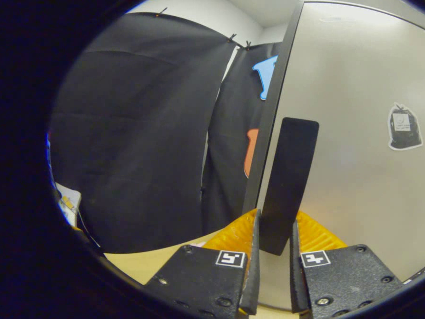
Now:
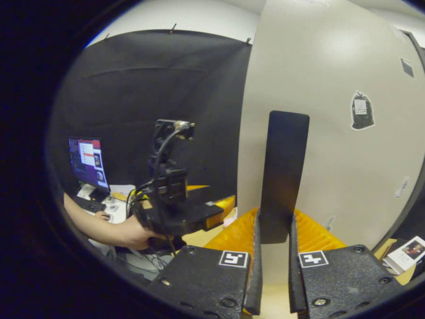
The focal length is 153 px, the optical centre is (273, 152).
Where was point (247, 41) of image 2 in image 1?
[231, 37]
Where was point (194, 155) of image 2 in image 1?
[144, 163]
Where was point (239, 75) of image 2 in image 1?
[212, 72]
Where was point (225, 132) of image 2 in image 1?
[183, 137]
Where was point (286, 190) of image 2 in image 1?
moved
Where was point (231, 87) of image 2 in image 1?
[199, 84]
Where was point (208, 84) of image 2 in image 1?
[175, 77]
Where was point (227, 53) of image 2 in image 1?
[204, 46]
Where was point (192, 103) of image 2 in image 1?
[152, 97]
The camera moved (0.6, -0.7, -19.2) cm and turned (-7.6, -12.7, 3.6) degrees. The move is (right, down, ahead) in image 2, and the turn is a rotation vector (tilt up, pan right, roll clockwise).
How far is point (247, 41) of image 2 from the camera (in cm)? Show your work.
In image 1: (231, 37)
Lens distortion: too large to triangulate
Estimated depth ≈ 84.6 cm
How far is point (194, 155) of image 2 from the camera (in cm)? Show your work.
In image 1: (144, 163)
Lens distortion: too large to triangulate
Estimated depth ≈ 82.4 cm
